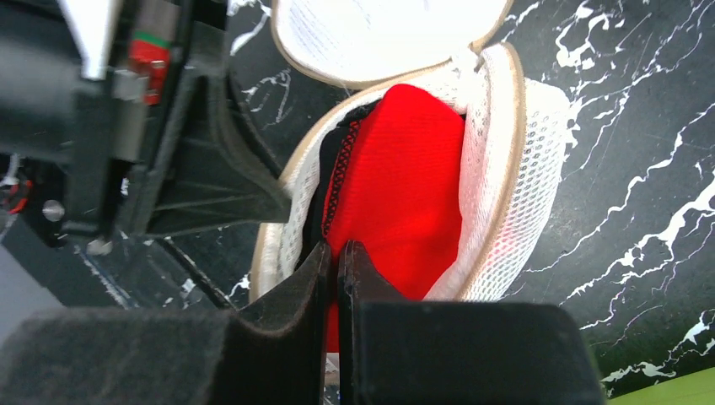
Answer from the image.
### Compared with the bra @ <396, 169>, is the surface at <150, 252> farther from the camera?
yes

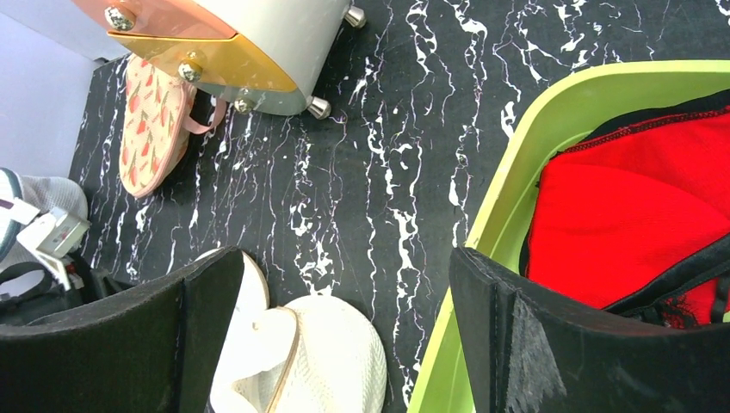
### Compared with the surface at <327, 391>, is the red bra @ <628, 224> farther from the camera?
no

